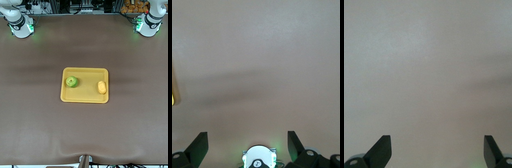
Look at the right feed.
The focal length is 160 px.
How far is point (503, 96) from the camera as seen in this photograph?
1.887 feet

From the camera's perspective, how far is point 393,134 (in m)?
0.686

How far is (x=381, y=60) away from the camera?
2.046ft

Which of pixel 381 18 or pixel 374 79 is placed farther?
pixel 374 79

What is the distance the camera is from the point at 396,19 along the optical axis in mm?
582

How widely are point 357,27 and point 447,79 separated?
0.378 meters

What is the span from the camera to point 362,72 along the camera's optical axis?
0.646 metres

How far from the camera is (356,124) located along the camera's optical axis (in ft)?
2.302

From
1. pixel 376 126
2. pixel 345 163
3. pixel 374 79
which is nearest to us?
pixel 345 163

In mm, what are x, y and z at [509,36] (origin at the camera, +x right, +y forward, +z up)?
(288, 528, 169)

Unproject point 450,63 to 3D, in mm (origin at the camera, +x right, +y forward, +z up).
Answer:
(83, 584, 75)

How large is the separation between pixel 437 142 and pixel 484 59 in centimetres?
39.0

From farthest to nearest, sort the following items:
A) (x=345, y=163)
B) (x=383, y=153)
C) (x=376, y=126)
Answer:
(x=376, y=126) > (x=383, y=153) > (x=345, y=163)

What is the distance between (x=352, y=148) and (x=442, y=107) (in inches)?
17.52

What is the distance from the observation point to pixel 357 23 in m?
0.608

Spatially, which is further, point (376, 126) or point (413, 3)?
point (376, 126)

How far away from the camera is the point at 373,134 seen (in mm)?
701

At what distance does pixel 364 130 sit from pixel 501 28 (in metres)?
0.678

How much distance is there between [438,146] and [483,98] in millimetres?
279

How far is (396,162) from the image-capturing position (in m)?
0.714

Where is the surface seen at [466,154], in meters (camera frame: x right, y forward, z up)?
(0.164, 0.651, -0.298)

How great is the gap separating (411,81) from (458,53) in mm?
209

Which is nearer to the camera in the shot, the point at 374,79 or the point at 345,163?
the point at 345,163
